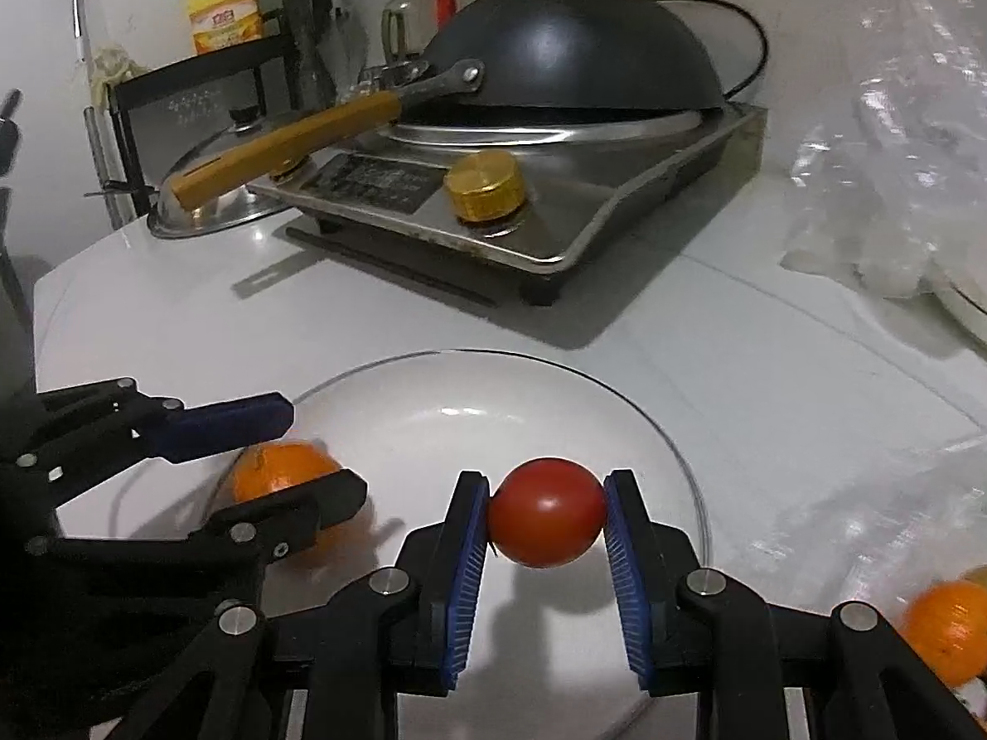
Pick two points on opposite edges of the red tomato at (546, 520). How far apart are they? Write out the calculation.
True size ≈ 2.6 cm
Opposite edges: (546, 457), (546, 568)
Size in the image = 568 − 457 = 111 px
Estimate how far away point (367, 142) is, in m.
0.350
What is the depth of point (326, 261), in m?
0.373
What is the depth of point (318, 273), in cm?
35.8
